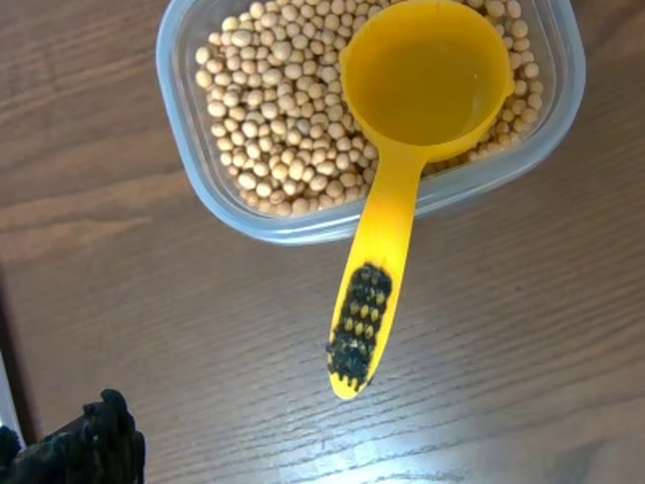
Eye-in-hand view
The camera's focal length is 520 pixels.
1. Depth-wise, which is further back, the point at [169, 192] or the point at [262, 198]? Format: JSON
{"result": "point at [169, 192]"}
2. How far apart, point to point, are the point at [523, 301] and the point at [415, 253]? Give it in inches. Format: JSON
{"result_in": 2.4}
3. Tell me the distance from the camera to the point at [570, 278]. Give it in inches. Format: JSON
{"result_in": 10.0}
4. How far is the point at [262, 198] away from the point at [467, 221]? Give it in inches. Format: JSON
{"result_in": 4.2}
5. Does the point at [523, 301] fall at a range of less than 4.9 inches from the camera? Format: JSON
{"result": false}
